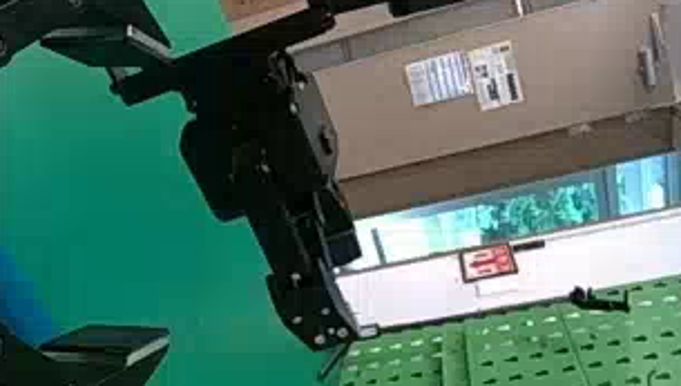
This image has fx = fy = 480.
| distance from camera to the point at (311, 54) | 2.42 m |
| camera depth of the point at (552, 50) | 2.17 m |
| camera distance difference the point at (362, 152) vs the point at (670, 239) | 1.27 m |
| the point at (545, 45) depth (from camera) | 2.16 m |
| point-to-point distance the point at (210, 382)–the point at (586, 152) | 2.26 m |
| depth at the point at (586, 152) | 2.34 m |
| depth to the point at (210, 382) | 0.62 m |
